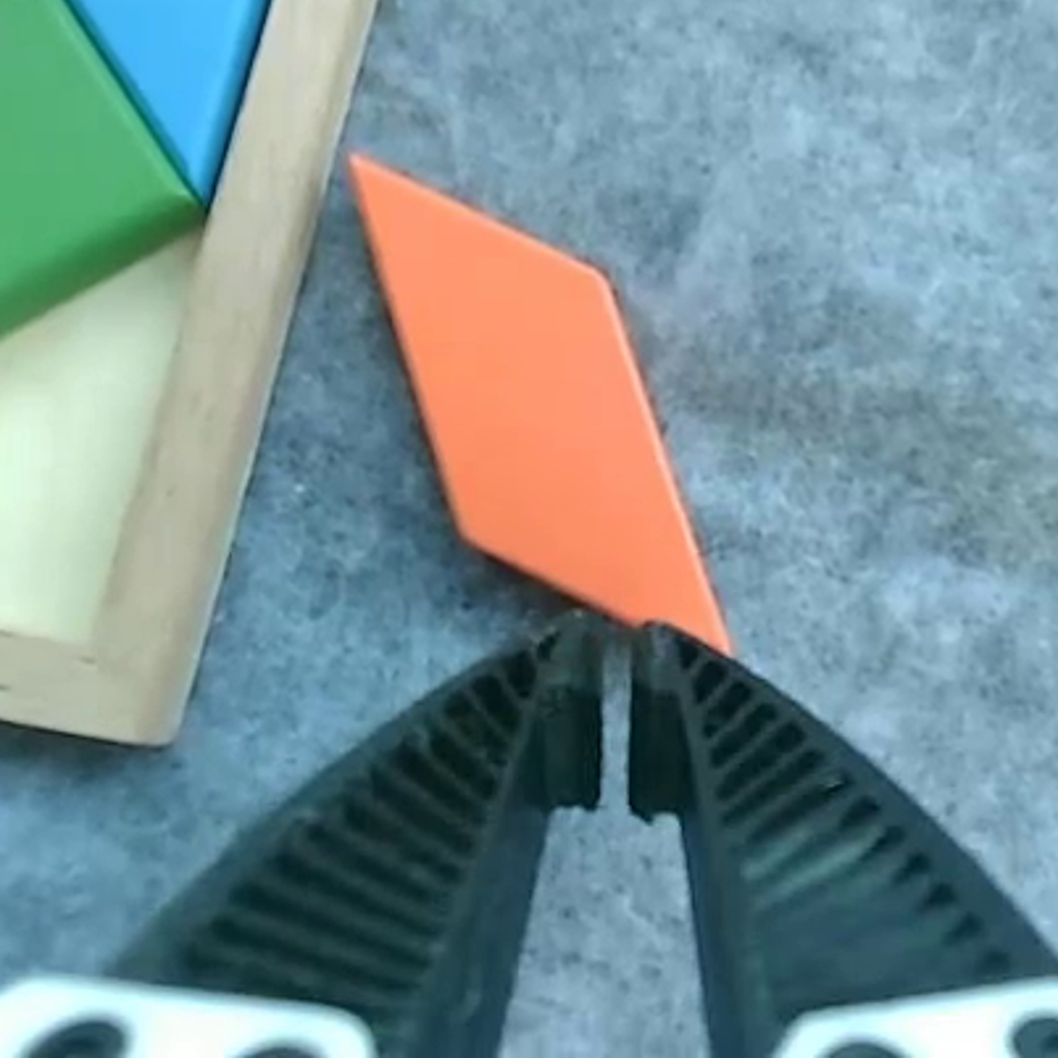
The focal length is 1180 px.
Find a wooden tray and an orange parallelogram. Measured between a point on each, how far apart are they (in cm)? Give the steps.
Wooden tray: at (22, 511), depth ≈ 13.7 cm
Orange parallelogram: at (514, 340), depth ≈ 13.6 cm
Gap across the image ≈ 6.0 cm
Depth gap = 13.7 - 13.6 = 0.1 cm
Total distance = sqrt(gap across the image^2 + depth gap^2) = sqrt(6.0^2 + 0.1^2) = 6.0 cm
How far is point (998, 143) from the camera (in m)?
0.16
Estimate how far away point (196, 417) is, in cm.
13.6
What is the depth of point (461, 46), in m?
0.15
